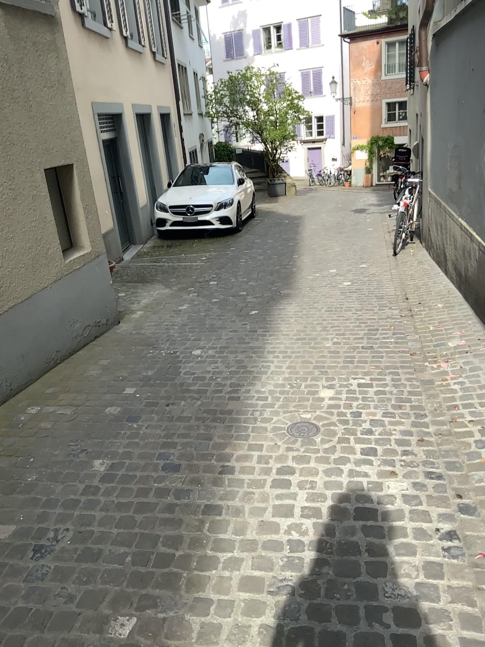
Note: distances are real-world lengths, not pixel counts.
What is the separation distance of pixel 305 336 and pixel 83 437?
202 cm

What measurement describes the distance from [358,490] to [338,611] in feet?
2.19

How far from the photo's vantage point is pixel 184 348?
431cm

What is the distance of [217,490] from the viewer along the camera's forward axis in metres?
2.48

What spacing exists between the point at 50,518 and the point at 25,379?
174cm

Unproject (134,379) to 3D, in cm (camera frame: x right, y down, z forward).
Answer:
(-76, 44, 379)

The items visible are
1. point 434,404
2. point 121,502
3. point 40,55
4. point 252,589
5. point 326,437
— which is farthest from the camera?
point 40,55

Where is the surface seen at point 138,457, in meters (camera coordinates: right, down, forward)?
(-0.53, 0.73, 2.79)

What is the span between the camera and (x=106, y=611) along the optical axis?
6.19 feet

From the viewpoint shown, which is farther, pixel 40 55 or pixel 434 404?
pixel 40 55

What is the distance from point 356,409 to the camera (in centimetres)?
313

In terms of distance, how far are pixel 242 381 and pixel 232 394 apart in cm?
20

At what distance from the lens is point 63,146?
14.9 feet

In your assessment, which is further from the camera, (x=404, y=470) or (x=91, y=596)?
(x=404, y=470)

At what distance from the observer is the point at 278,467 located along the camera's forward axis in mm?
2627

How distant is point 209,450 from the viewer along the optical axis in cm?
282

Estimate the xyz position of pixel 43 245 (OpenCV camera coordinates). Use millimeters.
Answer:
(-1509, -542, 4090)

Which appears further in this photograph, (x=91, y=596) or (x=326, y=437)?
(x=326, y=437)

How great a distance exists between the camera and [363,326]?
4473mm

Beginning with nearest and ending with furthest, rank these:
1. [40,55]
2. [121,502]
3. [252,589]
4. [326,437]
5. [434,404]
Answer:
1. [252,589]
2. [121,502]
3. [326,437]
4. [434,404]
5. [40,55]

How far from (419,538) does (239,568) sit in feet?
2.33

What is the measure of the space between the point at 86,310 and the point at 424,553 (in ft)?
11.7

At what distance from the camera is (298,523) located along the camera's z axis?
87.7 inches
